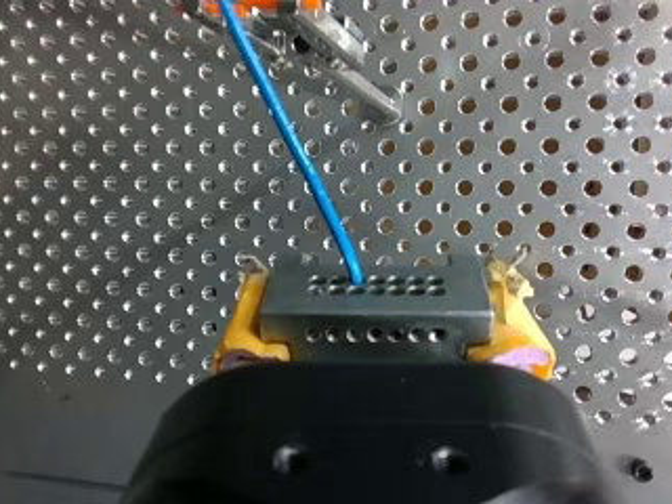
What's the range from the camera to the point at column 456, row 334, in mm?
116
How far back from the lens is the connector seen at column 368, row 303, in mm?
119
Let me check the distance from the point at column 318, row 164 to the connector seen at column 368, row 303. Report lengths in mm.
220
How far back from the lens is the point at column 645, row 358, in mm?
291
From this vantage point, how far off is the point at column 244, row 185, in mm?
348
